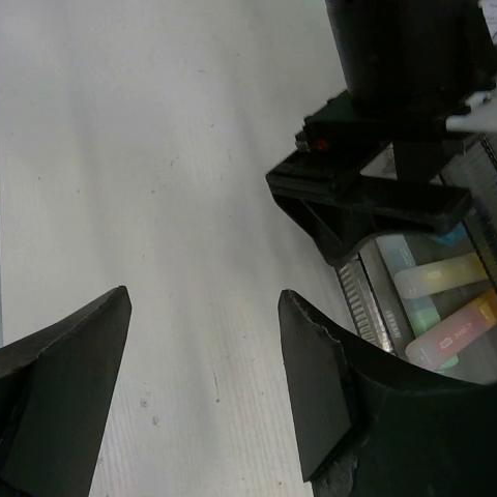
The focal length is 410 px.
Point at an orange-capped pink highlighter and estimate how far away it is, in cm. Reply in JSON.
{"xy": [463, 326], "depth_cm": 31.0}
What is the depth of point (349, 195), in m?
0.19
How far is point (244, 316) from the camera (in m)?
0.33
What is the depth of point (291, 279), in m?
0.34
